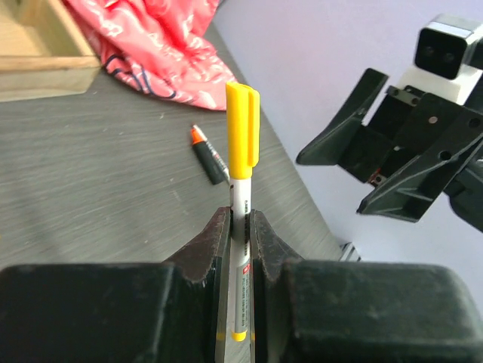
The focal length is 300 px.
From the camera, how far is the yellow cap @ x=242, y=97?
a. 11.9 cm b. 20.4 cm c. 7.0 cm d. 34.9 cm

a. 11.9 cm

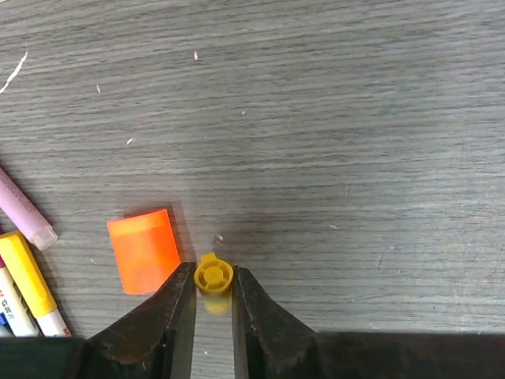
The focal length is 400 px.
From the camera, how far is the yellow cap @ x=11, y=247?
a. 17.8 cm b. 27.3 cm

a. 17.8 cm

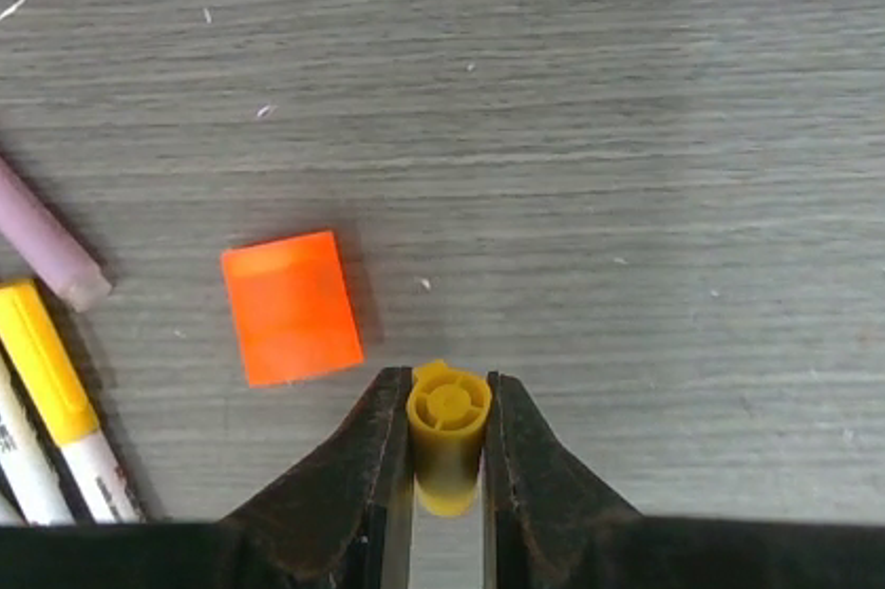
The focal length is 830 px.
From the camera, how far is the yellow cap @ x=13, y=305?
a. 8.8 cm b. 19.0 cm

b. 19.0 cm

